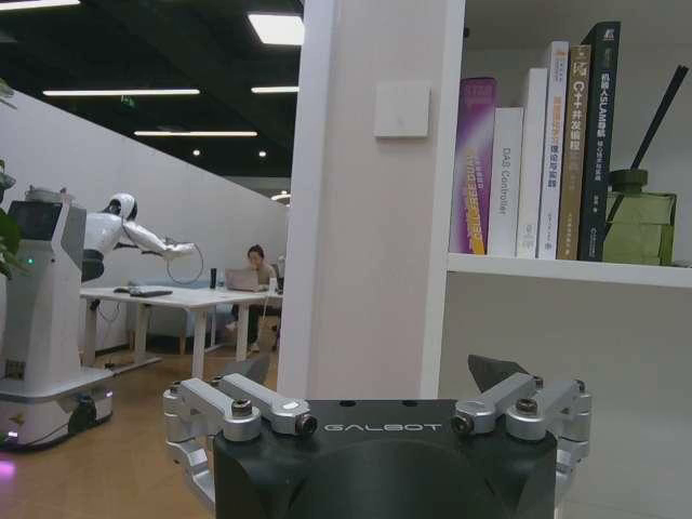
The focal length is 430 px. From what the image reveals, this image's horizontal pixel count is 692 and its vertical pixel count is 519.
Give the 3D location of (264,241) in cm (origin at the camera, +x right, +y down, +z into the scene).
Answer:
(-112.9, -32.4, 602.8)

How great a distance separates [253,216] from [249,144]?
3.479ft

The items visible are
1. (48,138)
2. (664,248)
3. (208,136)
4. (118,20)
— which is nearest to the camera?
(664,248)

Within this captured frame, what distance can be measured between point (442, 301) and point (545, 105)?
0.242m

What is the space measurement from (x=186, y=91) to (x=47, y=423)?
15.981 ft

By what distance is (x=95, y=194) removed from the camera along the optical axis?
3.696 metres

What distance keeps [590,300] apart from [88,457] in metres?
2.326

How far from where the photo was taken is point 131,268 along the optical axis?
13.025 feet

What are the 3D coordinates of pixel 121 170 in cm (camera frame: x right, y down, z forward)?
(-207.0, -87.8, 395.6)

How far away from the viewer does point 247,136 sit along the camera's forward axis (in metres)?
6.004

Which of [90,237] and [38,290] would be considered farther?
[90,237]

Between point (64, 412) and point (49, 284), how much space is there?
2.188 ft

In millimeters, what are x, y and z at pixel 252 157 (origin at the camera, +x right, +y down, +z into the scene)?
(-1297, -1515, 6021)

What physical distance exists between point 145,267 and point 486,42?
4137 millimetres

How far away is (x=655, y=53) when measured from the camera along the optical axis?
1.963ft

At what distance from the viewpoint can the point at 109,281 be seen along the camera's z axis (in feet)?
12.256

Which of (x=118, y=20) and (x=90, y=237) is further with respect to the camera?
(x=118, y=20)

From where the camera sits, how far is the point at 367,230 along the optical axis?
69.1 cm

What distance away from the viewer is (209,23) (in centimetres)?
481.6

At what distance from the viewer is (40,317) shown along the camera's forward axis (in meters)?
2.099

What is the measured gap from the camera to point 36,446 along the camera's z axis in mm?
2069

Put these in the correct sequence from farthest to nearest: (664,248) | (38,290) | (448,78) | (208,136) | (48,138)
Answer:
1. (208,136)
2. (48,138)
3. (38,290)
4. (664,248)
5. (448,78)

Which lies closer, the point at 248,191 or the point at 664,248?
the point at 664,248
